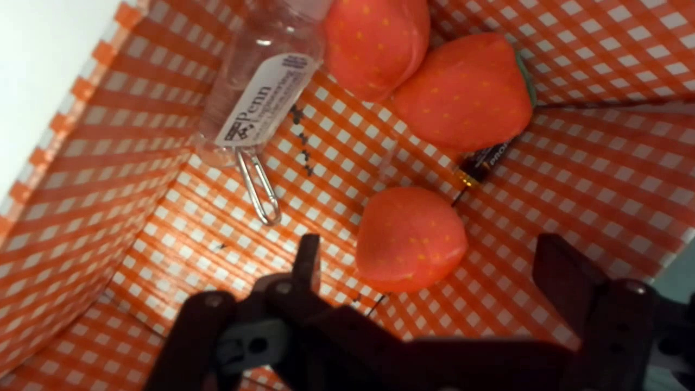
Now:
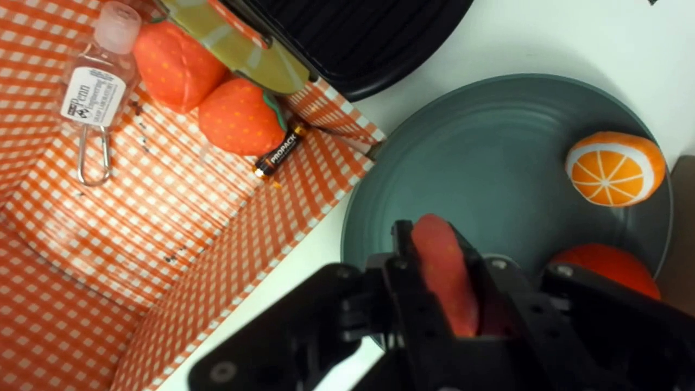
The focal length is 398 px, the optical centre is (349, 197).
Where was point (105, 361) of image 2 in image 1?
out of view
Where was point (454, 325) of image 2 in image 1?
on the gripper
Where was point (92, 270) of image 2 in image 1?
hidden
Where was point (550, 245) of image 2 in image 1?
out of view
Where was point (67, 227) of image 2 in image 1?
hidden
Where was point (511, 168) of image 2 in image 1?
out of view
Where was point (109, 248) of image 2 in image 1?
hidden
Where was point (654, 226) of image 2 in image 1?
out of view
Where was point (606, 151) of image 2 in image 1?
out of view
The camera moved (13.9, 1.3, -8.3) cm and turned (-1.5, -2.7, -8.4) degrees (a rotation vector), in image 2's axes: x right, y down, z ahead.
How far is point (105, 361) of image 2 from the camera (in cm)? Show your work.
In image 1: out of view, so can't triangulate
Depth by eye ≈ 28.9 cm
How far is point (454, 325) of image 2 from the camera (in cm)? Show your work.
In image 1: it moves with the camera, so can't triangulate
Depth by eye ≈ 12.0 cm
